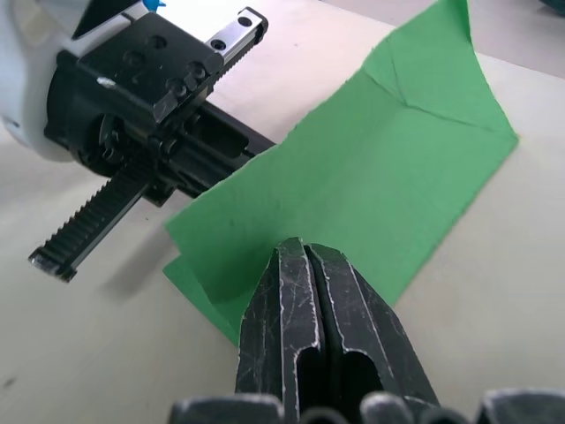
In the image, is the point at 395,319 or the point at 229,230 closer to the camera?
the point at 395,319

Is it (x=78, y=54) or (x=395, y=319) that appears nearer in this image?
(x=395, y=319)

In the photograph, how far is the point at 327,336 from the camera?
61mm

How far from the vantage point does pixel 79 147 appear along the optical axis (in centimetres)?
11.6

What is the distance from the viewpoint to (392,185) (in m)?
0.129

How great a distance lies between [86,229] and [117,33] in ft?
0.208

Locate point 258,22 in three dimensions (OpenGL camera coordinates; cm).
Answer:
(-1.0, 7.5, -13.7)

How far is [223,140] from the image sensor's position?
0.123 m

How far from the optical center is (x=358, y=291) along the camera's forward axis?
0.069m

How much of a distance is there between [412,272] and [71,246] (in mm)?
111

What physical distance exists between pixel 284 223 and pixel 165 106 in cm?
5.2

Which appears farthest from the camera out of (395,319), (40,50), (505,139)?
(505,139)

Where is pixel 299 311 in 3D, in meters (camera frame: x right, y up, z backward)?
(0.003, -0.019, -0.063)

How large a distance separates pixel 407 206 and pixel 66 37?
122mm

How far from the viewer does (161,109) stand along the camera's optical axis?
0.104 meters

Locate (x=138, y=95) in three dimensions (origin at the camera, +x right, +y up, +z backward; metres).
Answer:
(-0.043, 0.034, -0.102)

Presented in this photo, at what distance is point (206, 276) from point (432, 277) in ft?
0.240

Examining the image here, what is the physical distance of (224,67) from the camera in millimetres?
123

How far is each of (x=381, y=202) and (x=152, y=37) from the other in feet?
0.315

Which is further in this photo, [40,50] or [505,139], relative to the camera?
[505,139]

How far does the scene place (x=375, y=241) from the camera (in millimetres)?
118

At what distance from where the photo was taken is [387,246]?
0.118 meters

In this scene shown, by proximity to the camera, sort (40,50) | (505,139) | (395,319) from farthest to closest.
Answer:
(505,139)
(40,50)
(395,319)
